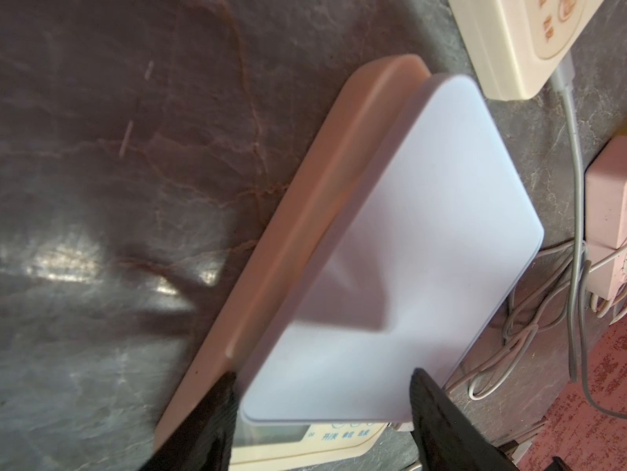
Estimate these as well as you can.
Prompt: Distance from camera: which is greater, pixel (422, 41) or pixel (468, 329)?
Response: Probably pixel (468, 329).

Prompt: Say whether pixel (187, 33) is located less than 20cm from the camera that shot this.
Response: Yes

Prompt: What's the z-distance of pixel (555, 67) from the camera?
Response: Pixel (555, 67) sits about 11.2cm away.

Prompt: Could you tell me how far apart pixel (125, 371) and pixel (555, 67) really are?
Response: approx 21.1cm

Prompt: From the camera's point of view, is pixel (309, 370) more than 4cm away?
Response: Yes

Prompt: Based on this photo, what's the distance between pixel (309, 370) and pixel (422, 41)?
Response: They're about 12.5cm apart.

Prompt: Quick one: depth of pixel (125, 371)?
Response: About 10.0cm from the camera.

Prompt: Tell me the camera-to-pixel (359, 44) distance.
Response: Maybe 9.1cm.

